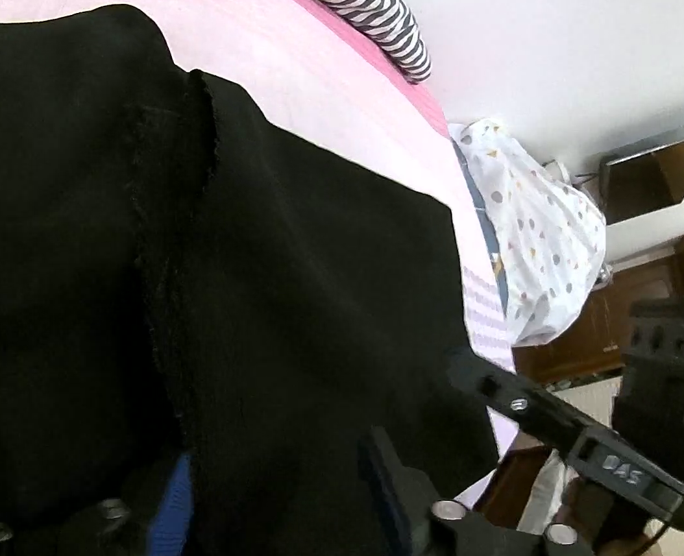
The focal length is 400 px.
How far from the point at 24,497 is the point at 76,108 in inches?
4.40

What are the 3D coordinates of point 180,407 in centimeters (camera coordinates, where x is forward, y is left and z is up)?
(10.0, 4.4, -3.5)

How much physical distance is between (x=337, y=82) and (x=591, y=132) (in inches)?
44.54

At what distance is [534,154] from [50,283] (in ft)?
4.416

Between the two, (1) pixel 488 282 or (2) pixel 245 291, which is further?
(1) pixel 488 282

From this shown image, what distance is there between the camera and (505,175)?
0.915m

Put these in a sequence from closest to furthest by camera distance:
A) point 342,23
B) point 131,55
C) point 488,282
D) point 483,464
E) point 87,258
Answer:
point 87,258 → point 131,55 → point 483,464 → point 342,23 → point 488,282

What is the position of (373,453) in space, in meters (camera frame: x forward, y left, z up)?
(0.097, -0.009, -0.045)

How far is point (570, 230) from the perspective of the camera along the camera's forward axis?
3.717 ft

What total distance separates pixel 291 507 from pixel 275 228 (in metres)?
0.098

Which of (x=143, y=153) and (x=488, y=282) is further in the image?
(x=488, y=282)

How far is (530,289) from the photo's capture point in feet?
3.098

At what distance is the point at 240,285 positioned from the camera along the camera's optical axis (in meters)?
0.132

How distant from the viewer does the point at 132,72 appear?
11.6 cm

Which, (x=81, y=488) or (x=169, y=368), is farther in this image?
(x=169, y=368)

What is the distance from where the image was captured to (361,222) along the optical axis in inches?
8.39

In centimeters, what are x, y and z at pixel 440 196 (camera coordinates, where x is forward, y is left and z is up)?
(47.1, -12.0, 10.0)

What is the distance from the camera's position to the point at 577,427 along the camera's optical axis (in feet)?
0.497

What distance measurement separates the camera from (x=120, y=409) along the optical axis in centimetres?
9.0

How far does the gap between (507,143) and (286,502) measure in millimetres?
1079

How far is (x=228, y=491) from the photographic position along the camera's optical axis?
10.6cm

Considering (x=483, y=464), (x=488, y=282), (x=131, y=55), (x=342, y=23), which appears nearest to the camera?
(x=131, y=55)

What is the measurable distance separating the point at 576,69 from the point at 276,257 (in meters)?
0.998
